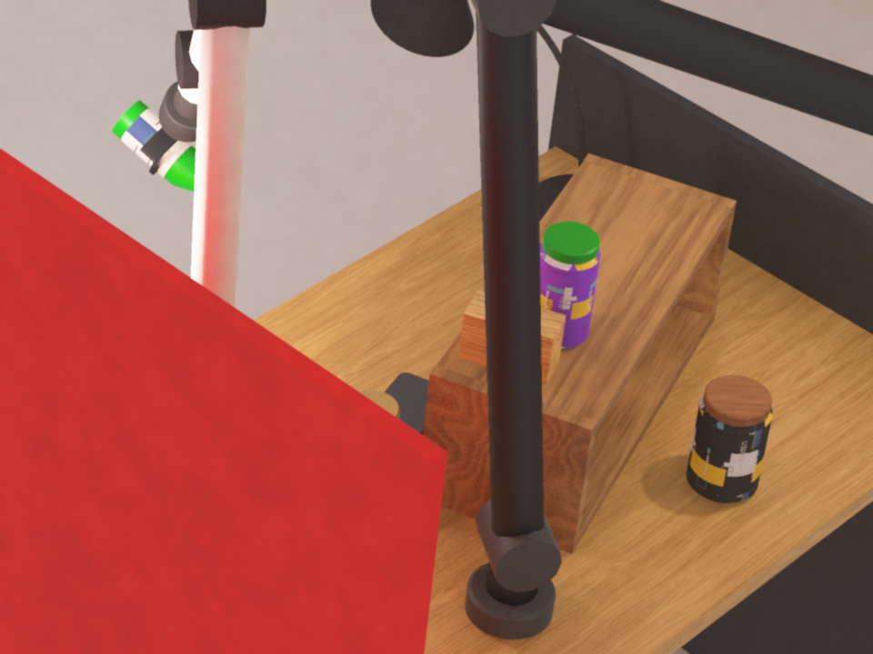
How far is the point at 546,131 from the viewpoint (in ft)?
16.662

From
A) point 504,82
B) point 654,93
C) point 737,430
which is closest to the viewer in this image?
point 504,82

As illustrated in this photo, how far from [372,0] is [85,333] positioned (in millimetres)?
1071

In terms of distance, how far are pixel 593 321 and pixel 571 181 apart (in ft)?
0.872

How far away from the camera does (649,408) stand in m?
3.421

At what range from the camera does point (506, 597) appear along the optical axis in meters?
3.111

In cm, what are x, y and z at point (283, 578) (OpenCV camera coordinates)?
(-14.6, 24.0, 277.8)

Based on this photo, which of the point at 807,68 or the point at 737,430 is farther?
the point at 737,430

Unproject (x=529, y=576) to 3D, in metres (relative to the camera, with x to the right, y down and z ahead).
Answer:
(0.098, 0.263, 3.077)

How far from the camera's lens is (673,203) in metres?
3.462

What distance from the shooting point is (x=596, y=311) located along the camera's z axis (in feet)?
10.785

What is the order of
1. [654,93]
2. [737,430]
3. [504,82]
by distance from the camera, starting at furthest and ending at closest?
[654,93] > [737,430] > [504,82]

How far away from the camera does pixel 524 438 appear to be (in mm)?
2963

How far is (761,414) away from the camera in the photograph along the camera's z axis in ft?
10.670

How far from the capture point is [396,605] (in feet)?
8.746

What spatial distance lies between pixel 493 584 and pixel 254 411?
1.696 ft

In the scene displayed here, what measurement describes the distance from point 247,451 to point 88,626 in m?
0.446

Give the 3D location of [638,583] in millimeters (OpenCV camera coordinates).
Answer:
(223, 283, 3211)

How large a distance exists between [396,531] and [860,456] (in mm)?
958

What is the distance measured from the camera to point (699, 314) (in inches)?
140.47

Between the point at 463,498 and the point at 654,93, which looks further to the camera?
the point at 654,93

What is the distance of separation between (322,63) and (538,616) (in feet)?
7.333

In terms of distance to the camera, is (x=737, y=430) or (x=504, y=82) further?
(x=737, y=430)
